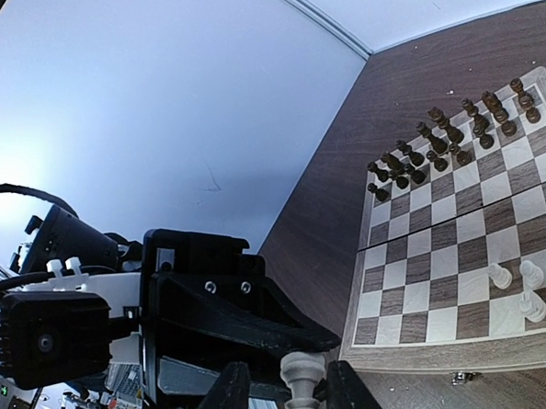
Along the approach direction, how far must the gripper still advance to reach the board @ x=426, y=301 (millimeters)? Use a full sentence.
The approach-axis offset between the TCP and the board @ x=426, y=301 is 141 mm.
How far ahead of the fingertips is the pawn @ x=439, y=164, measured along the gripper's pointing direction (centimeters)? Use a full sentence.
The forward distance from the fingertips along the approach axis to the pawn @ x=439, y=164 is 24.4 cm.
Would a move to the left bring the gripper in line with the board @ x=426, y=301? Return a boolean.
false
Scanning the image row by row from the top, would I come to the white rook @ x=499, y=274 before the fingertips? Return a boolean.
True.
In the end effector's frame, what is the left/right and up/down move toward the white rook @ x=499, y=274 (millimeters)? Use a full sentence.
To center the white rook @ x=499, y=274 on the tool axis, the gripper moves 158 mm right and 32 mm down.
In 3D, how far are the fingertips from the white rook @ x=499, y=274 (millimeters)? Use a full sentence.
The Euclidean distance from the gripper fingertips to the white rook @ x=499, y=274 is 185 mm.
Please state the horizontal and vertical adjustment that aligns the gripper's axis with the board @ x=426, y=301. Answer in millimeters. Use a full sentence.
Aligning the claw with the board @ x=426, y=301 in the gripper's own frame takes 131 mm right and 95 mm down.
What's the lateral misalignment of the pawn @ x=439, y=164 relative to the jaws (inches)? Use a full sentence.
The arm's lateral step to align the jaws with the pawn @ x=439, y=164 is 6.7 in right.
